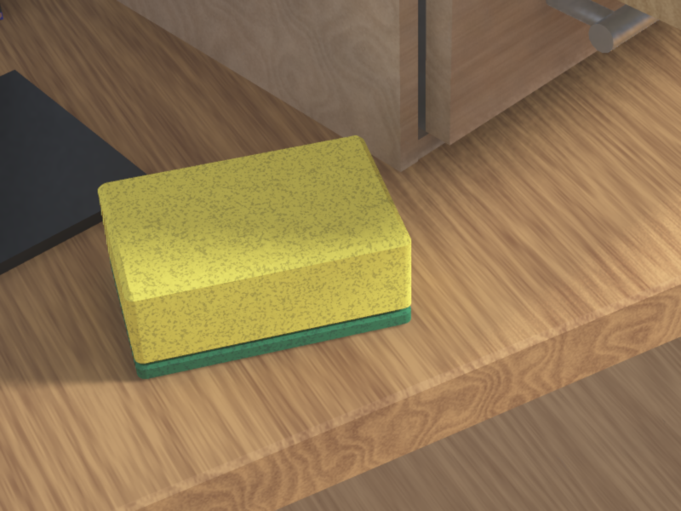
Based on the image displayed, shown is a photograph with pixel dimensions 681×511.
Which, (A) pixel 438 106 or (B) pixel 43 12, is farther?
(B) pixel 43 12

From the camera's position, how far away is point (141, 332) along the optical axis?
1.563 feet

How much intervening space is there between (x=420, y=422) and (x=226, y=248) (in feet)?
0.271

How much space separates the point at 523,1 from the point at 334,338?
5.57 inches

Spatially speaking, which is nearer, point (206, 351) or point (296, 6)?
point (206, 351)

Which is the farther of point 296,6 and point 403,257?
point 296,6

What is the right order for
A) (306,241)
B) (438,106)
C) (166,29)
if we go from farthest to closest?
(166,29) > (438,106) > (306,241)

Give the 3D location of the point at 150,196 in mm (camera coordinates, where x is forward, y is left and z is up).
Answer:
(502, 61, 19)

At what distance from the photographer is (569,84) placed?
0.602m

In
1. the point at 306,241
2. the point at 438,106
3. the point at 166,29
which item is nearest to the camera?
the point at 306,241

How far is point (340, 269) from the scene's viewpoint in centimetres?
48.2

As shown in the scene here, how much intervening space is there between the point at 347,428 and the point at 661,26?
24.5 centimetres

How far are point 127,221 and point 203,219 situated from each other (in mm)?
24

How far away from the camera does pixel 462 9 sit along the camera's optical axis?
1.723ft

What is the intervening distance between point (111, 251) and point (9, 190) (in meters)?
0.076

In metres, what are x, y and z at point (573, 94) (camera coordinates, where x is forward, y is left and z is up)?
(0.597, -0.089, 0.061)

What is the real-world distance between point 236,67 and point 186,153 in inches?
2.11

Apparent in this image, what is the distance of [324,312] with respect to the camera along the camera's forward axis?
0.492 m

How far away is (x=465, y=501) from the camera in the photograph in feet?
4.894

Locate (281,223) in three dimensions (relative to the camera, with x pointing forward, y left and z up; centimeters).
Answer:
(48.9, 1.9, 1.0)

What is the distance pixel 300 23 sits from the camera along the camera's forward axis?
0.566m

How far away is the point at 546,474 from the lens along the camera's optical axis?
151.3cm

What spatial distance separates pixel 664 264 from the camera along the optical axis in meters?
0.523
